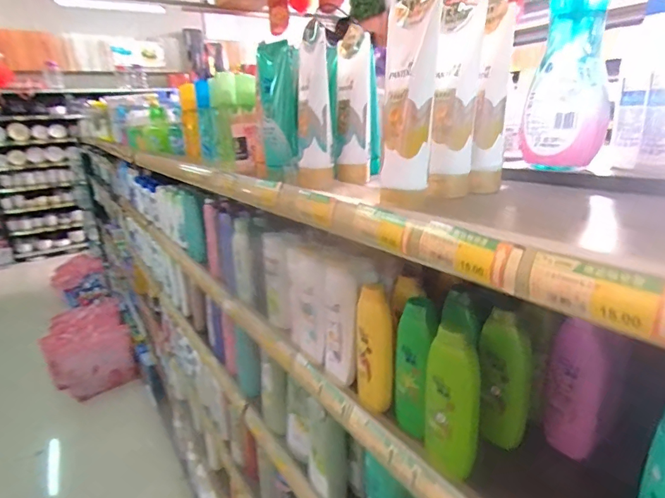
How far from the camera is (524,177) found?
56.8cm

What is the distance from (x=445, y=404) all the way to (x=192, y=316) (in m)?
1.138

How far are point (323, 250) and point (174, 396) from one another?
5.699 ft

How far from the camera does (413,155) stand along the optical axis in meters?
0.408

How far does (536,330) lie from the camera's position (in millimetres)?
490

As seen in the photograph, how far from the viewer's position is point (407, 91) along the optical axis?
1.304 feet

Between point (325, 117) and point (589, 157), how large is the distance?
0.336 metres

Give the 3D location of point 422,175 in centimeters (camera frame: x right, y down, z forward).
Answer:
(8.9, -7.3, 42.2)

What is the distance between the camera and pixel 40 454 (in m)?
2.280

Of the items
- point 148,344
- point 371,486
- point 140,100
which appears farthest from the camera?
point 148,344

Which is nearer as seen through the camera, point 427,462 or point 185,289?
point 427,462

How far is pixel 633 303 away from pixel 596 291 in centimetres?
2.1

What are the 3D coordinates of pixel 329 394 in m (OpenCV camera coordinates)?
(-0.004, 0.206, 0.600)

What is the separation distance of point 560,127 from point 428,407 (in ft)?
1.244

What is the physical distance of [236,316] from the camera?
0.915 m

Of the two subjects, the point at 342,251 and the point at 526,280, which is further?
the point at 342,251

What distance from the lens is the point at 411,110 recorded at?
15.82 inches

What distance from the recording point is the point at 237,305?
0.903 m

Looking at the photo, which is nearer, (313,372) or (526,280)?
(526,280)

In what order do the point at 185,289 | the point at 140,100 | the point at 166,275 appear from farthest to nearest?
the point at 140,100
the point at 166,275
the point at 185,289

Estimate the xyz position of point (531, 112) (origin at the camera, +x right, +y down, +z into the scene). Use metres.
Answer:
(0.262, -0.179, 0.559)

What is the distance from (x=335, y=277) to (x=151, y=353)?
7.487 ft

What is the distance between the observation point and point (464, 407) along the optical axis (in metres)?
0.415
